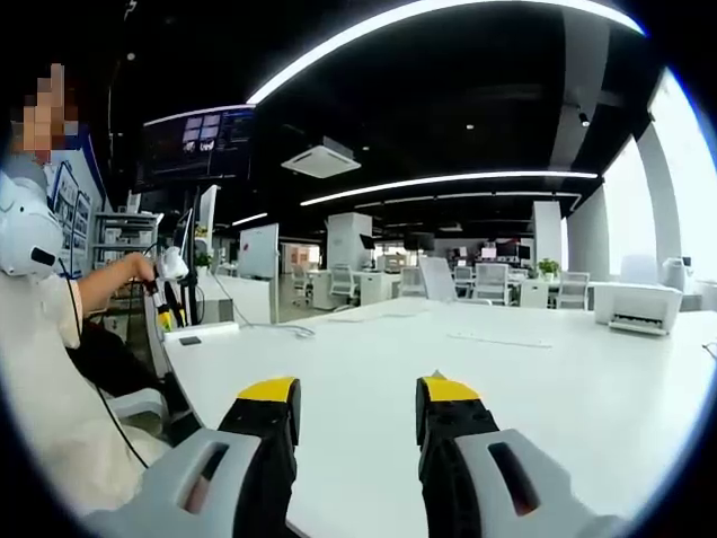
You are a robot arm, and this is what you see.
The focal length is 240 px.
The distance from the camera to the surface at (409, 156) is 3.6m.
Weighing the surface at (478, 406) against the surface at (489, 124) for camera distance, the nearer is the surface at (478, 406).
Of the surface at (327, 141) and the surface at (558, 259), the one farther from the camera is the surface at (558, 259).
